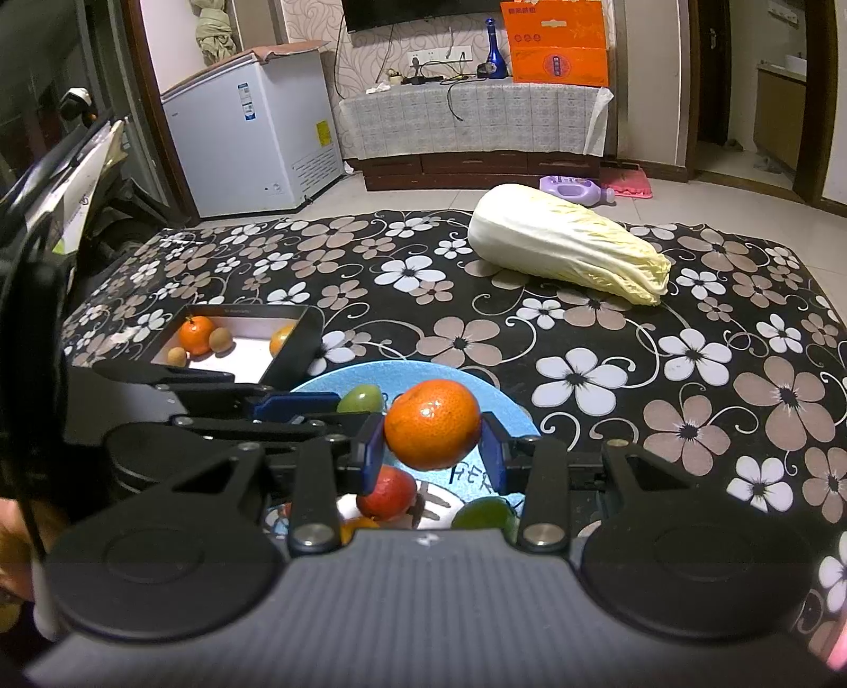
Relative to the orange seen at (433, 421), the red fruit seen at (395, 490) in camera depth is farther.
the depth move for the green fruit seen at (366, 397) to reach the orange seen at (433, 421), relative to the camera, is closer
